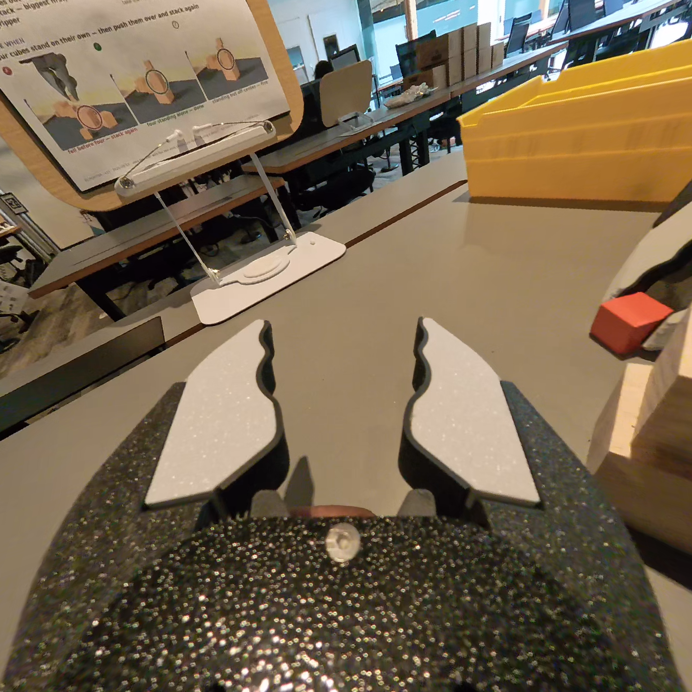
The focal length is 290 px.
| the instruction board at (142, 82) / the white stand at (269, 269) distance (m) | 0.244 |
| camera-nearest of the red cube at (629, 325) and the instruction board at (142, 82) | red cube |
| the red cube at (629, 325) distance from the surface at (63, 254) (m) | 2.348 |
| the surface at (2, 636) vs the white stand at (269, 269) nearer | surface at (2, 636) |
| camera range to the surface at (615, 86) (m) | 0.395 |
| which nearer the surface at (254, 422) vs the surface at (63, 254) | surface at (254, 422) |
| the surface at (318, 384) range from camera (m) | 0.244 |
